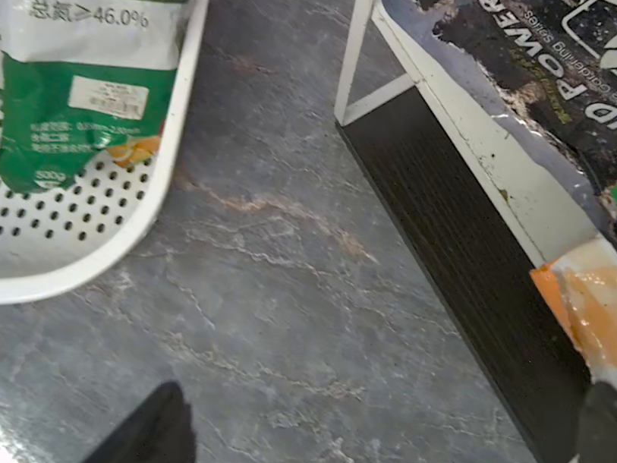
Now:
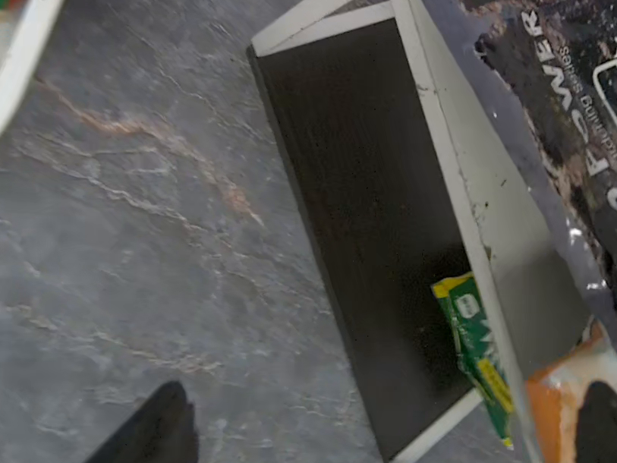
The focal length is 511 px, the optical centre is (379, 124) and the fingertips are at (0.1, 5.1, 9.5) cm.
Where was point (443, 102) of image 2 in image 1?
[432, 85]
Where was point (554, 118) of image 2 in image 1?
[508, 62]
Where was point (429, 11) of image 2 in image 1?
[397, 23]
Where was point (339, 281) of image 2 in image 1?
[455, 300]
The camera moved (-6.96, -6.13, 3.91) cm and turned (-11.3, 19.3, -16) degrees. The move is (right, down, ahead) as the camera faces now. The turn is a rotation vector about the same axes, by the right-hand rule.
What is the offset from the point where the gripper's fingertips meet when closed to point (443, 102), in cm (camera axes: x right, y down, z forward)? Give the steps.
In image 1: (432, 85)
Lens distortion: small
Corrected for the turn = (432, 85) rotated by (11.3, -19.3, 16) degrees = (282, -28)
Disparity in x = 282 − 443 = -161 px
Pixels from centre = 282 − 379 = -97 px
Depth = (focal length × move right − pixels from centre × move ahead) / disparity = (511 × (-6.96) − (-97) × 3.91) / (-161) = (-3556.56 − (-379.27)) / (-161) = -3177.29 / (-161) = 19.7 cm
Right of the camera = (x − centre x) × depth / focal length = (443 − 379) × 19.7 / 511 = 2.5 cm
Down from the camera = (y − centre y) × depth / focal length = (102 − 124) × 19.7 / 511 = -0.8 cm
Offset = (right, down, depth) − fingertips = (2.5, -0.8, 19.7) − (0.1, 5.1, 9.5) = (2.4, -5.9, 10.2) cm
If I closed now, would that point be between the fingertips? no
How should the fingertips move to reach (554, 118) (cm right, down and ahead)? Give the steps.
In image 1: (508, 62)
Lens distortion: small
Corrected for the turn = (508, 62) rotated by (11.3, -19.3, 16) degrees = (363, -25)
Disparity in x = 363 − 554 = -191 px
Pixels from centre = 363 − 379 = -16 px
Depth = (focal length × move right − pixels from centre × move ahead) / disparity = (511 × (-6.96) − (-16) × 3.91) / (-191) = (-3556.56 − (-62.56)) / (-191) = -3494 / (-191) = 18.3 cm
Right of the camera = (x − centre x) × depth / focal length = (554 − 379) × 18.3 / 511 = 6.3 cm
Down from the camera = (y − centre y) × depth / focal length = (118 − 124) × 18.3 / 511 = -0.2 cm
Offset = (right, down, depth) − fingertips = (6.3, -0.2, 18.3) − (0.1, 5.1, 9.5) = (6.2, -5.3, 8.8) cm
If I closed now, would that point be between the fingertips? no
